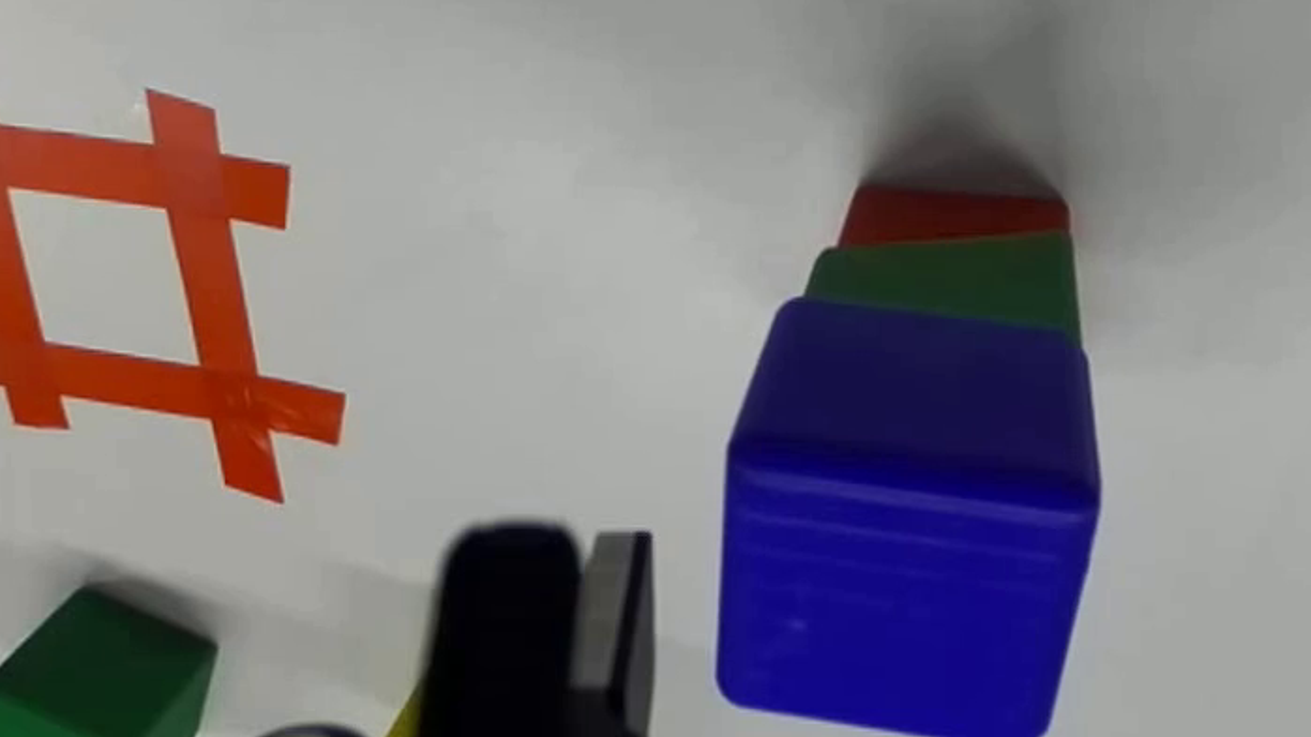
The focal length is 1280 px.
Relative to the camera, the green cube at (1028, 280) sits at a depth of 9 in.
